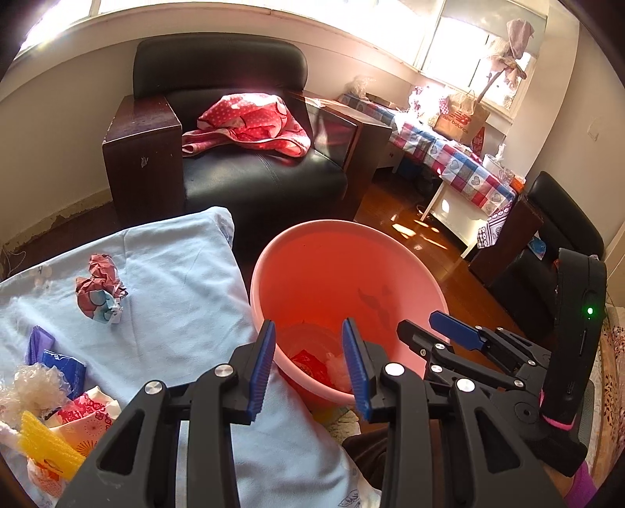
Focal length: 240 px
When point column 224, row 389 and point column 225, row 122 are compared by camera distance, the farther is point column 225, row 122.
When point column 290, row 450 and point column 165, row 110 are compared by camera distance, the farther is point column 165, row 110.
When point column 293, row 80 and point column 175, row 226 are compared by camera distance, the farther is point column 293, row 80.
